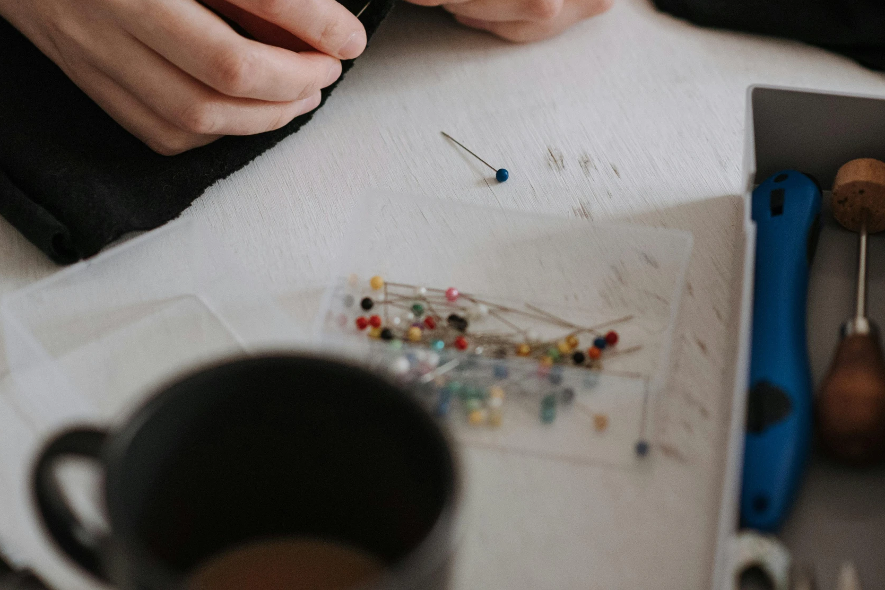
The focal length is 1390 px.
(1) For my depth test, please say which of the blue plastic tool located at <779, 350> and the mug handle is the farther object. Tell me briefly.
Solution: It would be the blue plastic tool.
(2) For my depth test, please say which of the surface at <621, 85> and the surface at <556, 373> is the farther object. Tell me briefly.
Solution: It would be the surface at <621, 85>.
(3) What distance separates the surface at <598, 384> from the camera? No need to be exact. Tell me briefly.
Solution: It's roughly 0.51 metres from the lens.
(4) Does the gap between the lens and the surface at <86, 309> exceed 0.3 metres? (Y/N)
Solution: Y.
